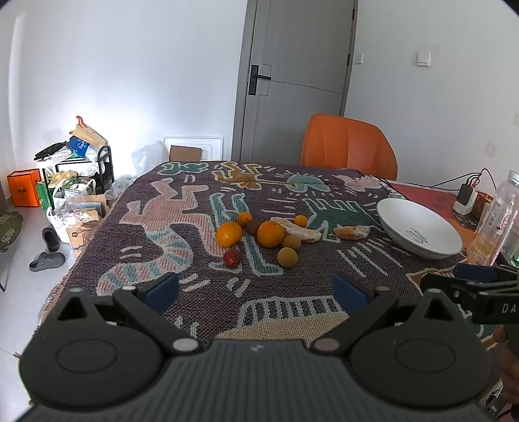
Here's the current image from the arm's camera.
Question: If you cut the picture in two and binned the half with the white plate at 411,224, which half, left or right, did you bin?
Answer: right

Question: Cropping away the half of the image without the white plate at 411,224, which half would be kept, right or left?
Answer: right

